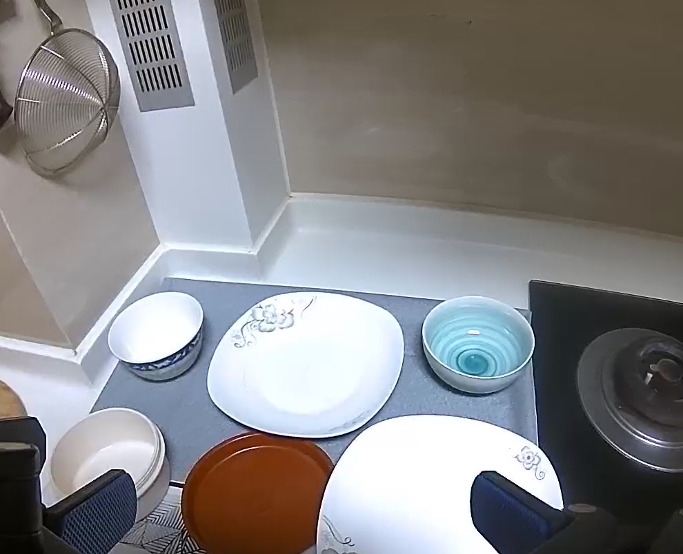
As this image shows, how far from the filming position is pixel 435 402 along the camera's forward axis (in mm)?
521

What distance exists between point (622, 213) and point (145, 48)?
654mm

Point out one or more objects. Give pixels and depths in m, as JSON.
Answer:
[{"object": "black hob", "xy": [664, 373], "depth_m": 0.475}]

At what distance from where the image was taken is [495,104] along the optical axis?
62.3 centimetres

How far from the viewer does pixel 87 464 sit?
472 mm

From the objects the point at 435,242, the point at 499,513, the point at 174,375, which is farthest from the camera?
the point at 435,242

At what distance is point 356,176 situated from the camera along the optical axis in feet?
2.432

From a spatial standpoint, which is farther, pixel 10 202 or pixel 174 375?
pixel 174 375

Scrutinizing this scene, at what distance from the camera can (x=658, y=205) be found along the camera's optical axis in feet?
2.073

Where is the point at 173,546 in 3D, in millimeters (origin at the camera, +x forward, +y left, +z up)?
(399, 149, -238)

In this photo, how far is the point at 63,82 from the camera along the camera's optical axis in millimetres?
432

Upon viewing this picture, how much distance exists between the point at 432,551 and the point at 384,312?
10.97 inches

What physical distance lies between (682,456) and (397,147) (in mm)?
523

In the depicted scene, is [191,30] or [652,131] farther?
[652,131]

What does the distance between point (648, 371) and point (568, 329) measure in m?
0.126

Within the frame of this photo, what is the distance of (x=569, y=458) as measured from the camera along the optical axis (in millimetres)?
451

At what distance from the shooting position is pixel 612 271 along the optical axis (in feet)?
2.211

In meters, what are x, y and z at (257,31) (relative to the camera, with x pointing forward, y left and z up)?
(0.621, 0.103, 0.327)
